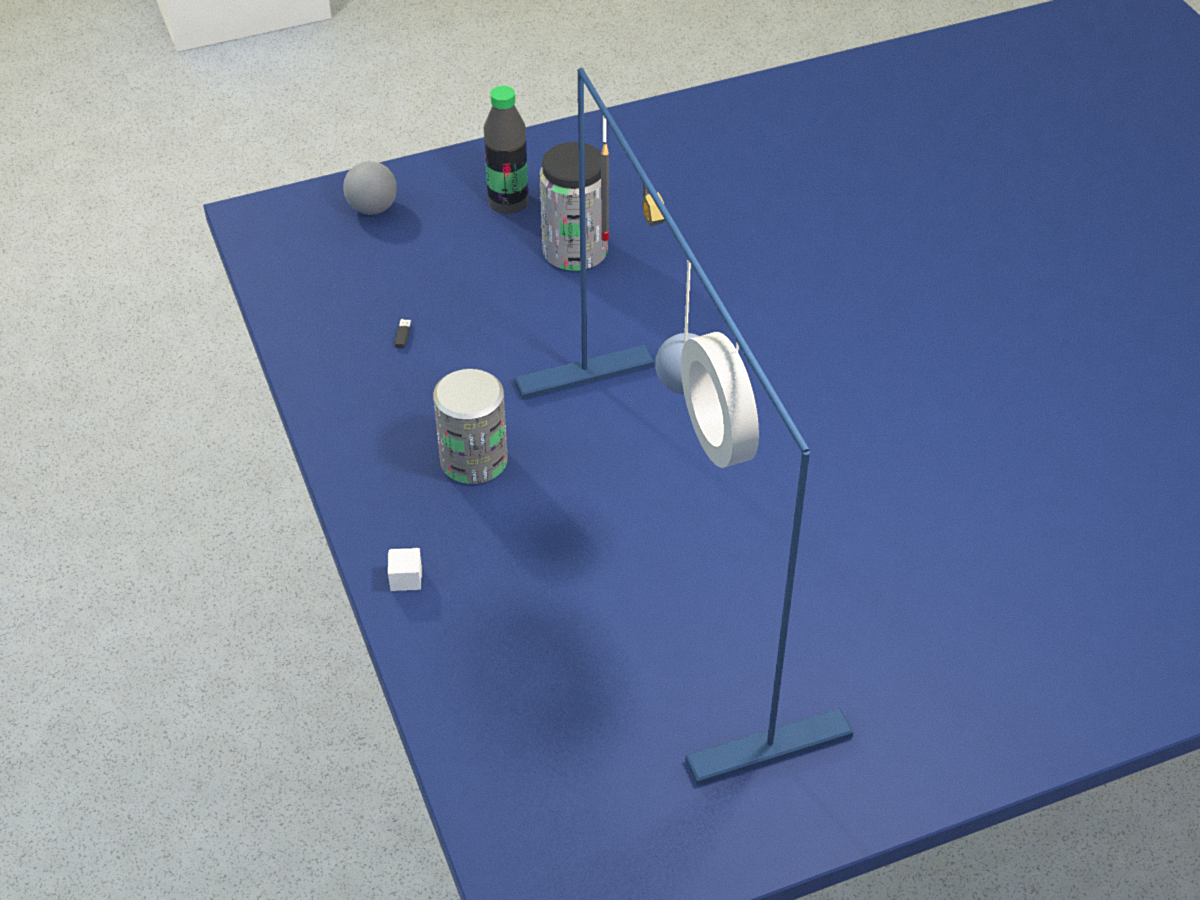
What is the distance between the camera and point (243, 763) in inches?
103.11

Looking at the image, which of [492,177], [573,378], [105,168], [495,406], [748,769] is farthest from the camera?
[105,168]

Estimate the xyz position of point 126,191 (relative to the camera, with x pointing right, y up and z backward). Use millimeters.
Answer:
(-969, 529, -3548)

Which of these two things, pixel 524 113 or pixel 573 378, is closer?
pixel 573 378

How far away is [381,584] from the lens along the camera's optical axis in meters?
1.79

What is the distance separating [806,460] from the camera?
1.35 m

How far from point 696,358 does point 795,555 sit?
18.8 cm

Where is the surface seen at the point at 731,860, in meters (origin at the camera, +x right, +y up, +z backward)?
(0.119, -0.372, -1.573)

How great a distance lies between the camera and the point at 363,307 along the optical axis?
6.815ft

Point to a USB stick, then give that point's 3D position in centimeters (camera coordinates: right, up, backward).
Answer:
[402, 334], at (-23.1, 13.5, -203.2)

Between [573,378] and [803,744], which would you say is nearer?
[803,744]

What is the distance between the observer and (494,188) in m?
2.17

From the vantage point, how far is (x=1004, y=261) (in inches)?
83.84

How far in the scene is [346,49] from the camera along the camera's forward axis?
3.89 meters

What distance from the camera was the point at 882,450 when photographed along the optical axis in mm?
1916

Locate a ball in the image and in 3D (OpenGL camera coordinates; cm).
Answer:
(370, 188), at (-28.4, 32.4, -214.5)

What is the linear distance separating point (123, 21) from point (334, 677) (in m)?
1.94

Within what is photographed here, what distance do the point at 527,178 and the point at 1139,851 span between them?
4.308 ft

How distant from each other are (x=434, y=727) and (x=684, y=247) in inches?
20.76
